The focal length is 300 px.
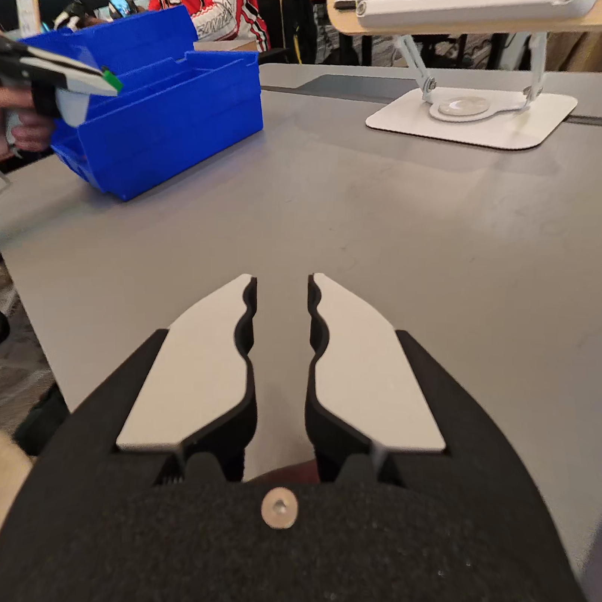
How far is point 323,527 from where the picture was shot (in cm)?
4.7

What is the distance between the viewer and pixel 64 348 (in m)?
0.244

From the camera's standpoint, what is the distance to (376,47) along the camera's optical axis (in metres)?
3.115

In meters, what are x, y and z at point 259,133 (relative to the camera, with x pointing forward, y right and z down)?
(0.501, -0.073, -0.281)

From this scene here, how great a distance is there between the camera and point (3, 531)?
47 millimetres

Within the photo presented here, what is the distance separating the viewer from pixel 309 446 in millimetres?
174

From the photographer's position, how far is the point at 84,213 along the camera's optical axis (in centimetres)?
40.1

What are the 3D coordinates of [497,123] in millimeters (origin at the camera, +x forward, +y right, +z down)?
(397, 247, -226)

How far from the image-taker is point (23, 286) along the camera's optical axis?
1.014ft

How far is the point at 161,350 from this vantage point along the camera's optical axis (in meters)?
0.083

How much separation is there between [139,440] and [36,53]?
0.500 m

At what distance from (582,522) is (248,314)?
0.175 meters

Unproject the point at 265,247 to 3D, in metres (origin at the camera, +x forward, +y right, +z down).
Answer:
(0.299, -0.037, -0.053)

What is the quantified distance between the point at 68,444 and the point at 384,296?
215 millimetres

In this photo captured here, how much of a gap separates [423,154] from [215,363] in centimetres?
39.6

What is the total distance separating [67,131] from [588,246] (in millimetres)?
674

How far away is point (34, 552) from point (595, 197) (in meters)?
0.405

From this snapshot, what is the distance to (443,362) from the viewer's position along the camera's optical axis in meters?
0.198
